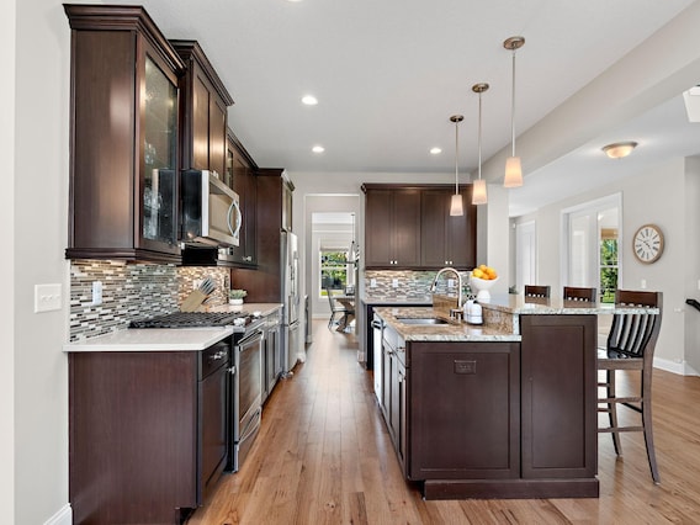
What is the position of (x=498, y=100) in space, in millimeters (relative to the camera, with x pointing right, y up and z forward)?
(1233, 1347, 3365)

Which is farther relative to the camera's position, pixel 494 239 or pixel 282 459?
pixel 494 239

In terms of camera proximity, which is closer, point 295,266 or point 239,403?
point 239,403

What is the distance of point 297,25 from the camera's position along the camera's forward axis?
237 centimetres

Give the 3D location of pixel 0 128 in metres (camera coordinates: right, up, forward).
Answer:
(-1.38, 0.53, 1.59)

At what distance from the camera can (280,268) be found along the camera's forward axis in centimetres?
465

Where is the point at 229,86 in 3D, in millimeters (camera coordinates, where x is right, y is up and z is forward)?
(-948, 1386, 3183)

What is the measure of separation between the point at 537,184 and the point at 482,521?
5.42m

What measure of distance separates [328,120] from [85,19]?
7.34 feet

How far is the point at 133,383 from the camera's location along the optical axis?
1.92 metres

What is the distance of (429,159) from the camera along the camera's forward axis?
16.9 feet

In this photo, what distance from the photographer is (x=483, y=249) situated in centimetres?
538

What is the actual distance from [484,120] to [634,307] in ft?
6.97

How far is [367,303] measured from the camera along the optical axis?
5.29m

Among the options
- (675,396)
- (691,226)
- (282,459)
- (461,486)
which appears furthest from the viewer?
(691,226)

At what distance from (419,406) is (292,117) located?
2.82 meters

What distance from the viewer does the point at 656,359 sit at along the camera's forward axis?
529cm

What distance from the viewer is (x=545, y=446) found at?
2239 millimetres

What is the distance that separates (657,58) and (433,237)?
3.33 meters

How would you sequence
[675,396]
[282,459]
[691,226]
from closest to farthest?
[282,459], [675,396], [691,226]

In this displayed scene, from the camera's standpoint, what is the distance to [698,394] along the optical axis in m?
4.09

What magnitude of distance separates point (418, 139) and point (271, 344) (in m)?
2.66
